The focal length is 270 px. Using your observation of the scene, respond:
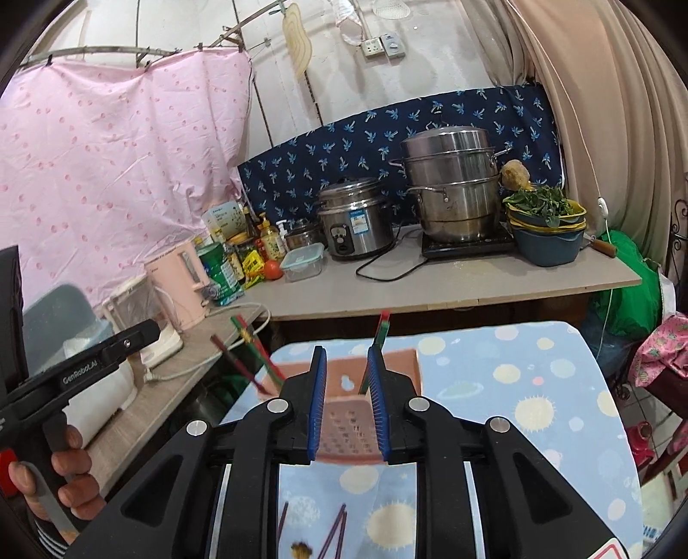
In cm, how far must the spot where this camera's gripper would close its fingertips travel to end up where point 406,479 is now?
24.9

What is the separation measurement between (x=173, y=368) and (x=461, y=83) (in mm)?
1421

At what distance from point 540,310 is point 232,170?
1387 mm

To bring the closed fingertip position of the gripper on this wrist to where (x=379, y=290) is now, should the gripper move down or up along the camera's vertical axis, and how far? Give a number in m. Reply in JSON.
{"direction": "up", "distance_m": 0.034}

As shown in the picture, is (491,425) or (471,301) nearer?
(491,425)

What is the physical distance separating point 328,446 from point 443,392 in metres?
0.193

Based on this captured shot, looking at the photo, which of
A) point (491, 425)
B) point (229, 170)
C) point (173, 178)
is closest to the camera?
point (491, 425)

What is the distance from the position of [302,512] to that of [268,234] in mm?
1009

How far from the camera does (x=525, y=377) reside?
33.3 centimetres

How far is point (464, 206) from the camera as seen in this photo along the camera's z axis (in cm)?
63.1

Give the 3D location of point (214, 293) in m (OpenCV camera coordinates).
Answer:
(-0.453, 0.015, 0.842)

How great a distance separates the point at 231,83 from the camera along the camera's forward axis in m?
0.911

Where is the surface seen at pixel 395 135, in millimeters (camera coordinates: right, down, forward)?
(193, -599, 902)

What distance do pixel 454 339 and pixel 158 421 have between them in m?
0.601

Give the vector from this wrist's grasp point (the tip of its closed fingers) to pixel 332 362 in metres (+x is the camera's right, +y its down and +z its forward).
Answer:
(-0.017, 0.051, 0.179)

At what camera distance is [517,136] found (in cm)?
72.1

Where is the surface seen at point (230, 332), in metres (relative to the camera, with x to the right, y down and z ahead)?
(-0.289, 0.109, 0.618)

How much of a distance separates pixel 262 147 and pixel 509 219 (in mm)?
1169

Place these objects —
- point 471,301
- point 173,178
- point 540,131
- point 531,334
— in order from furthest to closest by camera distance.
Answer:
point 173,178, point 540,131, point 471,301, point 531,334

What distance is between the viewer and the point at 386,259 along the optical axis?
85.1 cm

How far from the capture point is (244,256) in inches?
41.00

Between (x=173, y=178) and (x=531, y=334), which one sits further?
(x=173, y=178)

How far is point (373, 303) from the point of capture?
2.055 feet

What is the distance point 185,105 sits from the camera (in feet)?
2.551

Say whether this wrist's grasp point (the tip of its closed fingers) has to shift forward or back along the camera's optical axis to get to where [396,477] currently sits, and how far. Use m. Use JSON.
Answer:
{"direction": "forward", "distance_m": 0.139}

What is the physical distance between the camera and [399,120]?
86.7cm

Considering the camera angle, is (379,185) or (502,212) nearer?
(502,212)
